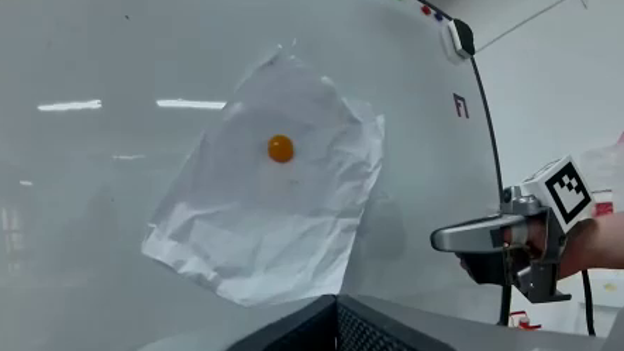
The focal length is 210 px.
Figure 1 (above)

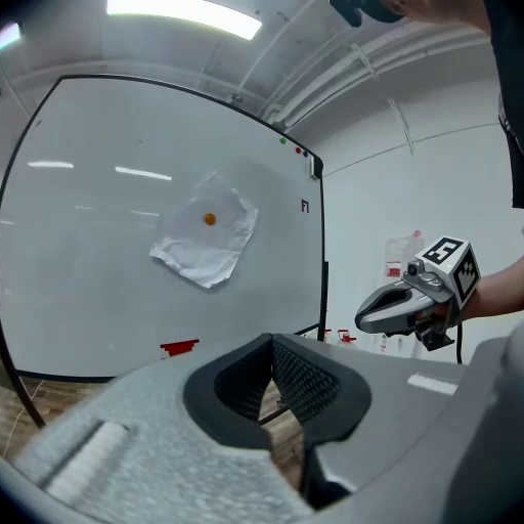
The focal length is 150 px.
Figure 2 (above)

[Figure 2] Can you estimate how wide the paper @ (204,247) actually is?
21.9 cm
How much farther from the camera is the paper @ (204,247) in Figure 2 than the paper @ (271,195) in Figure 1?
16.0 cm
